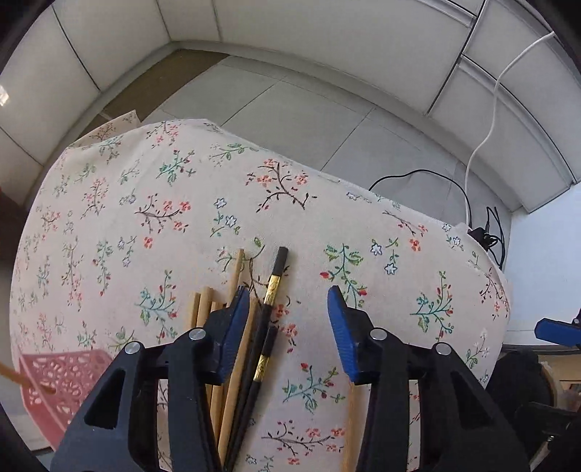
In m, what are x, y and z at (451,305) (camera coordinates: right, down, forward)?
(0.128, 0.054, 0.140)

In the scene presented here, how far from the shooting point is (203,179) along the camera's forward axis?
0.173 meters

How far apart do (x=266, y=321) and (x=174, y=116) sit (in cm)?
68.7

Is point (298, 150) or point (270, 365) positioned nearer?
point (270, 365)

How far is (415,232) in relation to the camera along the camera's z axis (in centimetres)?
15.8

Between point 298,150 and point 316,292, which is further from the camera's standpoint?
point 298,150

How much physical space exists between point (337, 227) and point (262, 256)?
58 millimetres

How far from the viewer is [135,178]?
0.178 meters

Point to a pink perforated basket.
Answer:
(62, 378)

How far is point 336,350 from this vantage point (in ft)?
0.443

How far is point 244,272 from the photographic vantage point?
5.95 inches

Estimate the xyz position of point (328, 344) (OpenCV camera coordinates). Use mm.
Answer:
(25, 71, 136)

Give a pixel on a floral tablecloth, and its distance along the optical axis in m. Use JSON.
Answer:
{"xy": [203, 203], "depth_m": 0.167}

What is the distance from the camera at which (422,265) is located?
15.0 cm

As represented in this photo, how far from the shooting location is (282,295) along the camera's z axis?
146mm

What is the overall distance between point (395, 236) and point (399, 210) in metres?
0.025

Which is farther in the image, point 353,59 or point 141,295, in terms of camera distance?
point 353,59

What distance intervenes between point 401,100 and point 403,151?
0.143 m

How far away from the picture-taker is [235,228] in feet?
0.526
